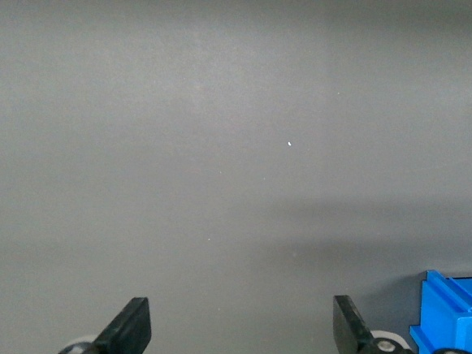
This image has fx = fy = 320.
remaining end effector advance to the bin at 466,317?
257 mm
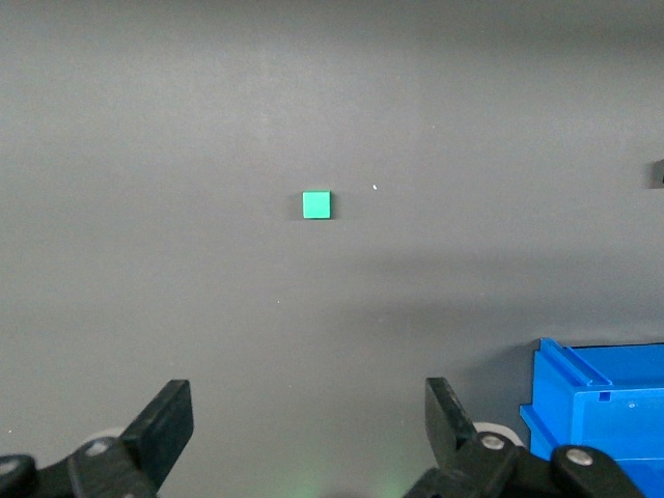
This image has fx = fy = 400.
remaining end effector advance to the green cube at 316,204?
396 mm
